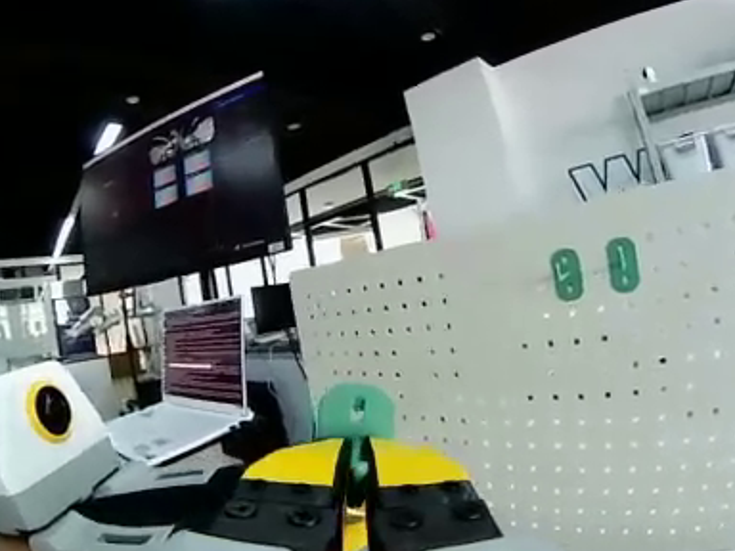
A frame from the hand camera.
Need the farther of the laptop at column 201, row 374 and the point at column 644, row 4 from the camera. the point at column 644, row 4
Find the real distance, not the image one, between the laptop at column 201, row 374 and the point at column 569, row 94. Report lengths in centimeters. approximately 281.0 cm
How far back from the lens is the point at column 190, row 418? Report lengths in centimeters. approximately 75.9 cm
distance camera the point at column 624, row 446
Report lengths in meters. approximately 0.286 m
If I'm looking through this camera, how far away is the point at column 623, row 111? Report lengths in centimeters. approximately 215.7 cm
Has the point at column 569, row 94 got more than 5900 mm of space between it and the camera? no
